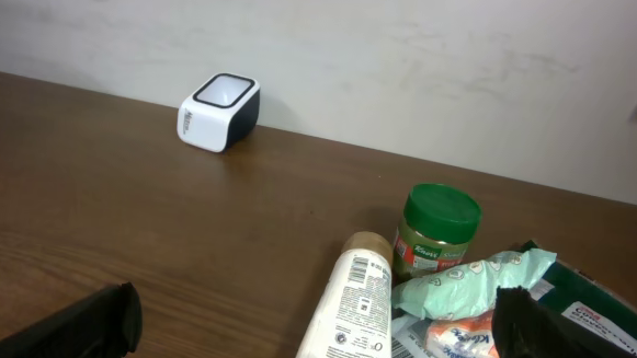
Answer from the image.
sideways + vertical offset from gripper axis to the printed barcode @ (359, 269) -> Move 0.041 meters to the right and 0.116 meters down.
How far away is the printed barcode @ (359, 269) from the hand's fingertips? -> It's 0.201 meters.
